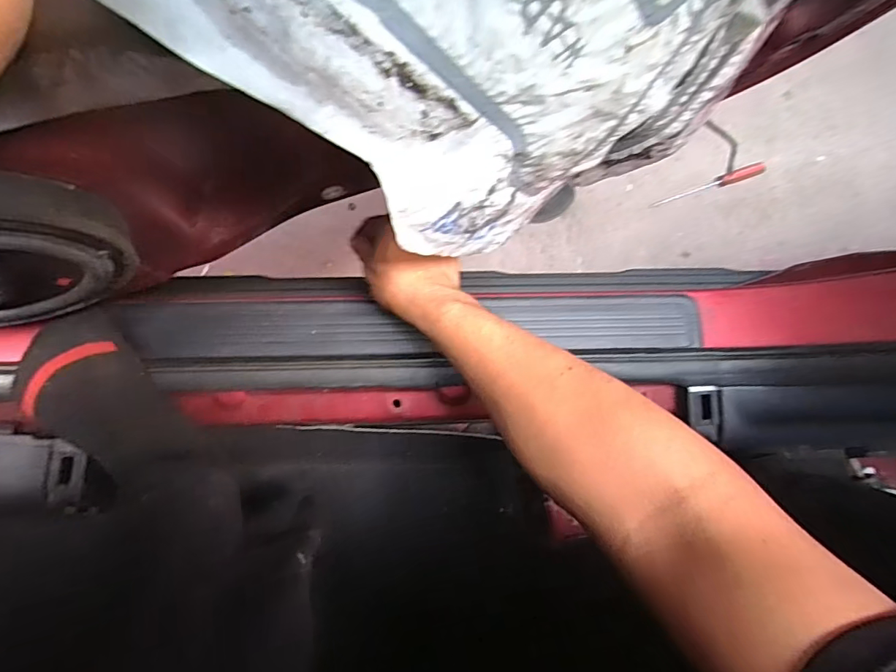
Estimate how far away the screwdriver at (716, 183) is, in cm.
91.4
